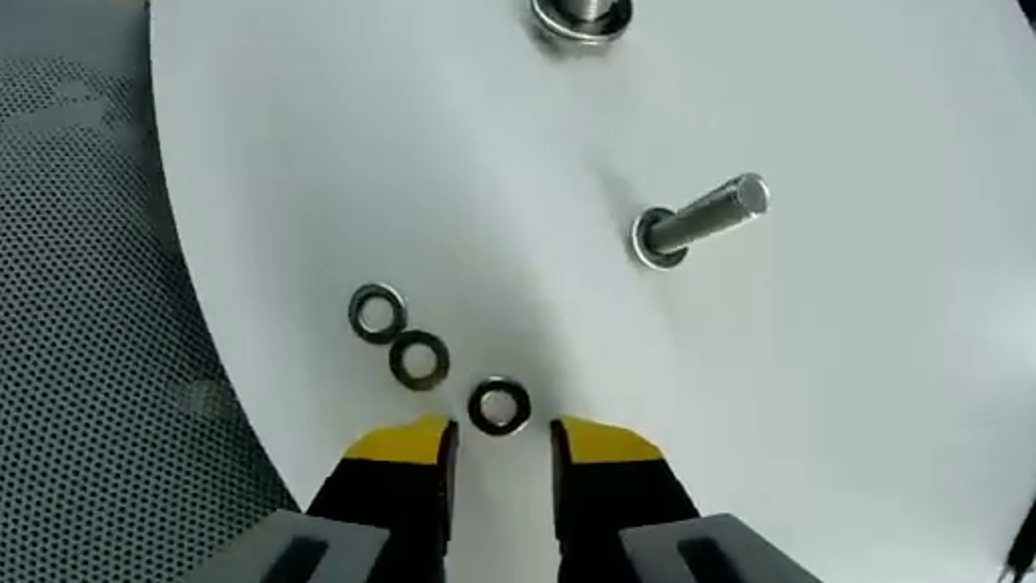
| measured depth of the washer seen at (495, 385) | 12.9 centimetres |
| true width of the washer seen at (495, 385) | 2.0 centimetres |
